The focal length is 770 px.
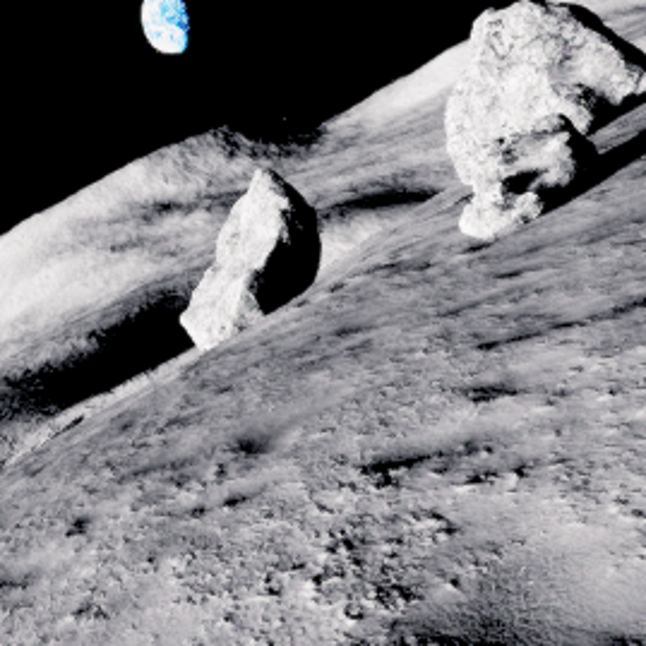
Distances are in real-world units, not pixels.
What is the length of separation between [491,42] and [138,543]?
96.1ft

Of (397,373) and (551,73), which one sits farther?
(551,73)

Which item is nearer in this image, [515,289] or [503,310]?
[503,310]

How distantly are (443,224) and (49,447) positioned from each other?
13.6 meters

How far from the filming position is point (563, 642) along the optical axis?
292cm

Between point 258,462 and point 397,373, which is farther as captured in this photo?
point 397,373

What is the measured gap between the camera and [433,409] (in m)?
6.05

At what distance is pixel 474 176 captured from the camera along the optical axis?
102 ft

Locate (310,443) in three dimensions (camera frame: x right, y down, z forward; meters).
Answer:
(-0.13, 1.05, 6.54)

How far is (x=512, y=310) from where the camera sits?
7.99m

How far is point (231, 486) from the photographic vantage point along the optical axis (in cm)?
632

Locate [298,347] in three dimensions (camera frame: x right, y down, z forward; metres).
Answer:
(-0.43, 0.43, 11.77)

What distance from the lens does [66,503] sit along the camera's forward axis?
333 inches

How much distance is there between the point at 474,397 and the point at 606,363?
885 millimetres

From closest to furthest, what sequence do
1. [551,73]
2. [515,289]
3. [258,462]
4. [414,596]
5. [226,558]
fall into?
[414,596], [226,558], [258,462], [515,289], [551,73]

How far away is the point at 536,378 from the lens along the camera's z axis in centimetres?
577

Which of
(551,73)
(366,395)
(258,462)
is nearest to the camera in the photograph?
(258,462)

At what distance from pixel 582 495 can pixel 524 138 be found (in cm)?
1152

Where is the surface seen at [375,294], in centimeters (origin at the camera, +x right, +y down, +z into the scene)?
(76, -37, 1345)

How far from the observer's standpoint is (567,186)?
13.4m

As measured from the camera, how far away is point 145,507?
683cm

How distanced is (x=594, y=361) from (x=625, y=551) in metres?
2.44

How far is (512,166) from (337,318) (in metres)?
3.77
